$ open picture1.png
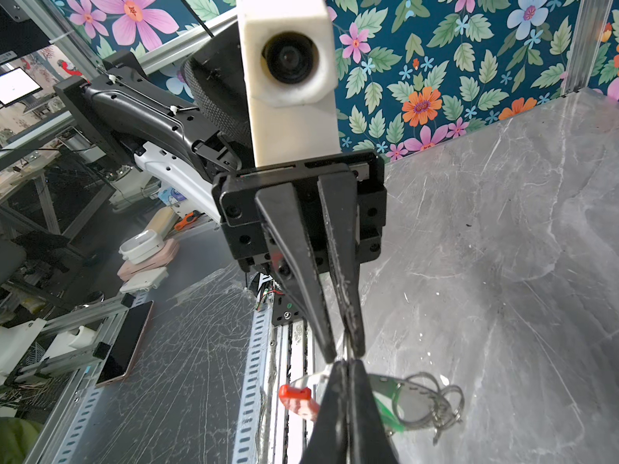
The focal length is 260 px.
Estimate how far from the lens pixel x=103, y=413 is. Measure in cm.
57.0
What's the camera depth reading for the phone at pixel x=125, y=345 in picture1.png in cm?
64.9
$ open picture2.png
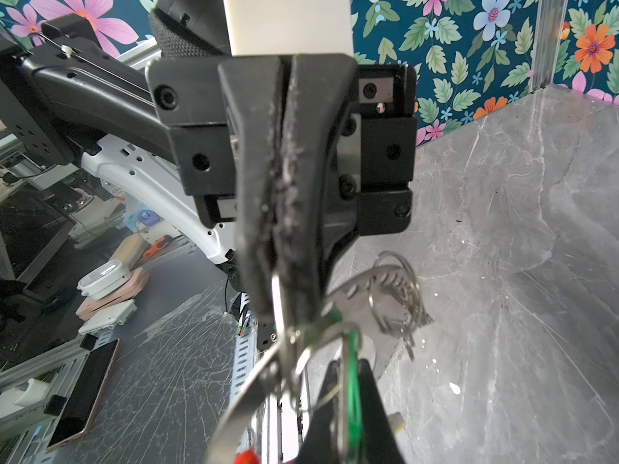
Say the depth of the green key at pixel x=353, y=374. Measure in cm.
8.0
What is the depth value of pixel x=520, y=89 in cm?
62.4
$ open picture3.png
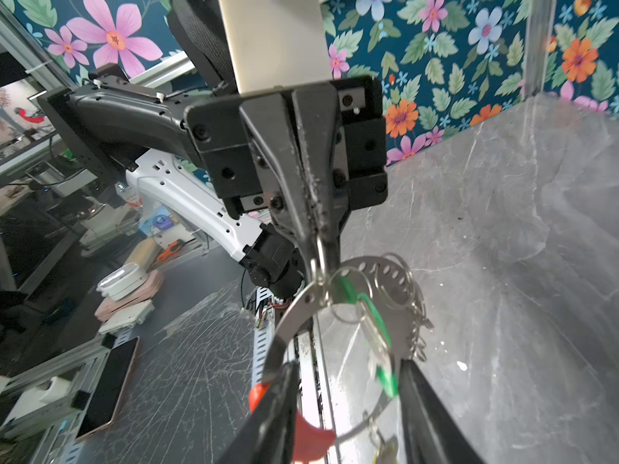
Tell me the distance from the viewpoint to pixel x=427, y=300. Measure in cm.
40.4
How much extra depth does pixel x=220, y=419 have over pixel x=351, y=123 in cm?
30.1
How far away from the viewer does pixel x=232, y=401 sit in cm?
45.3
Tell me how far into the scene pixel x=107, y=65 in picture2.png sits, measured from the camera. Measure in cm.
25.0
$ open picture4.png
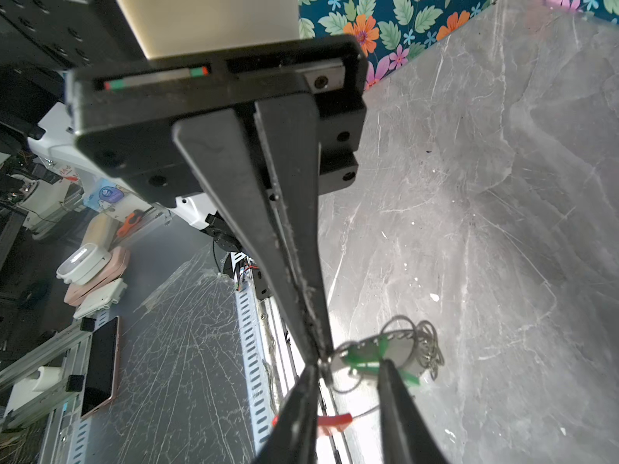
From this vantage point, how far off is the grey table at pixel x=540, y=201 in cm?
33.3
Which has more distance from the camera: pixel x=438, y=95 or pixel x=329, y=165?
pixel x=438, y=95
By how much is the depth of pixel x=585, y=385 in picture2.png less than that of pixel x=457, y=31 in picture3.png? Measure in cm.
33.0
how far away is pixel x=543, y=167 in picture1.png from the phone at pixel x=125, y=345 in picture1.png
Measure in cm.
94.9
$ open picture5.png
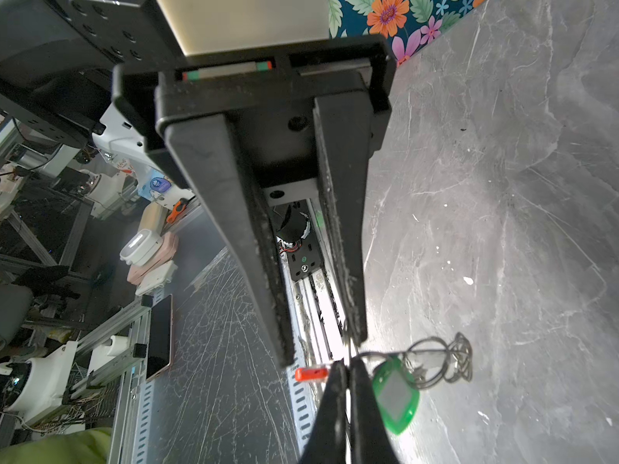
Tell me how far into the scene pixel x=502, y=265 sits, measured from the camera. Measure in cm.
31.9
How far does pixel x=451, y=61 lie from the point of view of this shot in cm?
50.2
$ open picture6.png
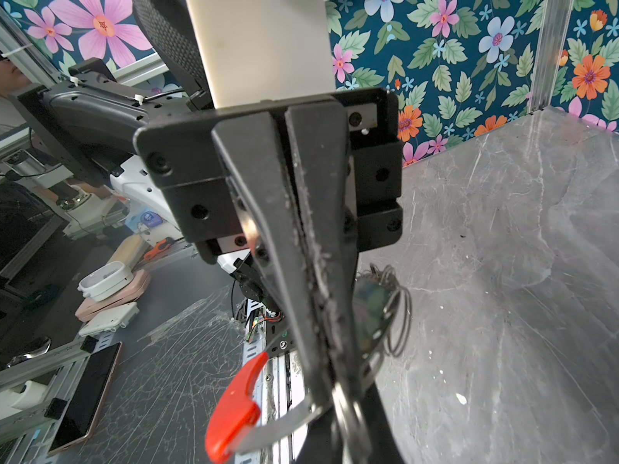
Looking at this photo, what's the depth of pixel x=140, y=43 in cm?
52.6
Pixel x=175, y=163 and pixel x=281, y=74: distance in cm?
5.2
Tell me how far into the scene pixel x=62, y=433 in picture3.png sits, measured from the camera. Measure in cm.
58.5
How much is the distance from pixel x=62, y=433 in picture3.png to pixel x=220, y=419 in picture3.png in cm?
36.4
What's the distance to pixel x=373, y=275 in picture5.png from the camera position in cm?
42.5
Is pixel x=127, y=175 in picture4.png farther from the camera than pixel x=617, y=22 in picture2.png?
No
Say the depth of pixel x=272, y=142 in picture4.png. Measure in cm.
8.4
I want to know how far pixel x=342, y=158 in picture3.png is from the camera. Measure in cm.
13.4
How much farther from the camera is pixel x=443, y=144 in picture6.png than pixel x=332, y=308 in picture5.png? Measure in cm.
26.2
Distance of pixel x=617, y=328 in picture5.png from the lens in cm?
23.5
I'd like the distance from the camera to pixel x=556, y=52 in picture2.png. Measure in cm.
53.9
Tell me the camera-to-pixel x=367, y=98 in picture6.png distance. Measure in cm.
11.2
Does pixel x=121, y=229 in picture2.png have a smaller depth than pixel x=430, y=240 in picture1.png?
No
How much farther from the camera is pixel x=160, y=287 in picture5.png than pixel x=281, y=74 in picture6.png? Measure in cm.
64.6
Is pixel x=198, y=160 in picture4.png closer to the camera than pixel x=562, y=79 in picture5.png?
Yes
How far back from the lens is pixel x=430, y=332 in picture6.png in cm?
37.9
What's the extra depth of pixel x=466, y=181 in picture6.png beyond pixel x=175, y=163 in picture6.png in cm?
44.3
